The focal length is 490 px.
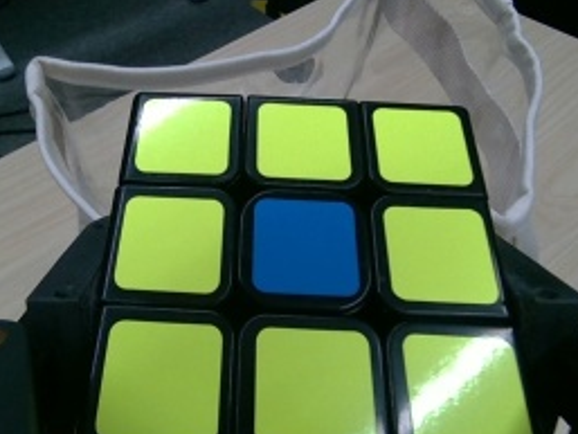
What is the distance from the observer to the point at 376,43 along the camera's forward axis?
1.791 ft

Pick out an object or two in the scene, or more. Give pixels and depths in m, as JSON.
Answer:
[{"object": "cube", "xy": [304, 284], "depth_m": 0.074}]

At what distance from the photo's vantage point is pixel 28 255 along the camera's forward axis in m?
0.363

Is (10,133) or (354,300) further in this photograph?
(10,133)

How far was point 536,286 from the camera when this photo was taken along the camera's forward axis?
0.077m

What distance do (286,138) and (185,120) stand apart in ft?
0.061

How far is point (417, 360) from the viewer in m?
0.070

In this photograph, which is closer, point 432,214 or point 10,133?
point 432,214

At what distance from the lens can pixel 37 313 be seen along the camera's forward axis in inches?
2.64

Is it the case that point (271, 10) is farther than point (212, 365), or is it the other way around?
point (271, 10)

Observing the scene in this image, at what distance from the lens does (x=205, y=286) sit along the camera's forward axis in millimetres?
73

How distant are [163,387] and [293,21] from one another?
559 millimetres

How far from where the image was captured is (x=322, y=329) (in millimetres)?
70

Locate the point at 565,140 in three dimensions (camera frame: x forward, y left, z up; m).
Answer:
(0.450, -0.239, 0.066)

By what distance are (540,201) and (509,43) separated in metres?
0.215

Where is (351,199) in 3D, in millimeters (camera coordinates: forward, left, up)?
(83, -10, 3)

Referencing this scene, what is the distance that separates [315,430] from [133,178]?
1.90 inches

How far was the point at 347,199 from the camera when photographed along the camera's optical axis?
82mm
